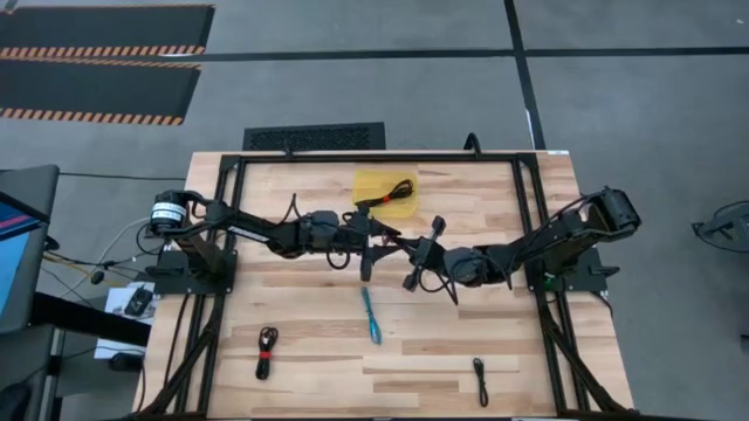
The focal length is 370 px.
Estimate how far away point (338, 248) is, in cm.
83.1
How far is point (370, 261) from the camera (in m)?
0.803
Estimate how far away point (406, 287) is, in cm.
82.3
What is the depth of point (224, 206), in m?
0.704
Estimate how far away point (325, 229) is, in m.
0.754
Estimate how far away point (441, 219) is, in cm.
84.7
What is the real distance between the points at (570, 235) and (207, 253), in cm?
78.5
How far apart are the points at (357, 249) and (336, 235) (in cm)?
5.7
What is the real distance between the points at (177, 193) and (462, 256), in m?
0.560
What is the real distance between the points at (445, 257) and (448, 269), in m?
0.026
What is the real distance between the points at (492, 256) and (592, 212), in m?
0.210
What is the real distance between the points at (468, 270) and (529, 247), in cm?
13.2
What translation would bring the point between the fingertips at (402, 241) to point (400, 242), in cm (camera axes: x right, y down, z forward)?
-0.2, 0.3, 0.9
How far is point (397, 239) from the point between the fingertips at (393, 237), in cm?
1.3
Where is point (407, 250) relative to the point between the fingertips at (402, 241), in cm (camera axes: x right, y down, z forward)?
1.3, 2.1, -0.7
